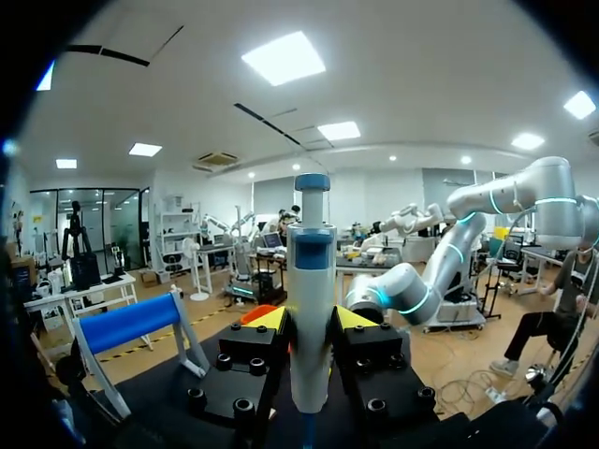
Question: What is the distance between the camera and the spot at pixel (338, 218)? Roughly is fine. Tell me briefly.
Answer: In this image, the depth of the spot at pixel (338, 218) is roughly 5.3 metres.

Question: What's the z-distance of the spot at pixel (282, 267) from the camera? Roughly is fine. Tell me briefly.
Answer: In camera coordinates, the spot at pixel (282, 267) has a depth of 3.2 metres.

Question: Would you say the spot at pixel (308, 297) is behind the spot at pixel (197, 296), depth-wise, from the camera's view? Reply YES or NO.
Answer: NO

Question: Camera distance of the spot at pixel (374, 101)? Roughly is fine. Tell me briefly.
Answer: The spot at pixel (374, 101) appears at a camera distance of 2.0 metres.

